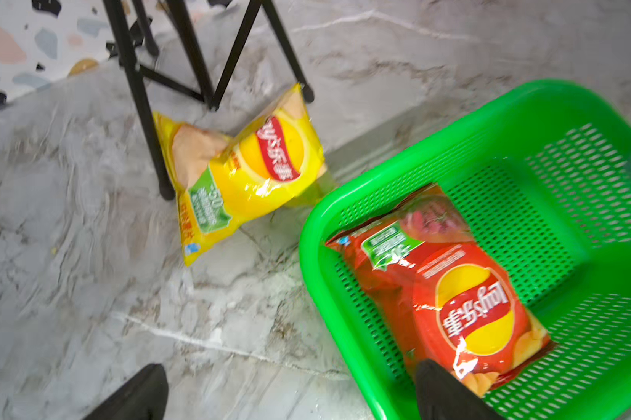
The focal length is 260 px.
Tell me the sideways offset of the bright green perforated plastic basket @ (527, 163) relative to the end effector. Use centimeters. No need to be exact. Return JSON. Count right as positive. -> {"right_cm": 31}
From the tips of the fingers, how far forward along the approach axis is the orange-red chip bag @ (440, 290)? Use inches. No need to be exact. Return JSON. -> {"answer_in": 5}
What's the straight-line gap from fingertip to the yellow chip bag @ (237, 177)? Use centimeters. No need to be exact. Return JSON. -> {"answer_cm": 20}
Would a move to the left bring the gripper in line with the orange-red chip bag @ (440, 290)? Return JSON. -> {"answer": false}
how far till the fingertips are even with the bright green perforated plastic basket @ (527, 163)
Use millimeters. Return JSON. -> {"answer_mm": 277}
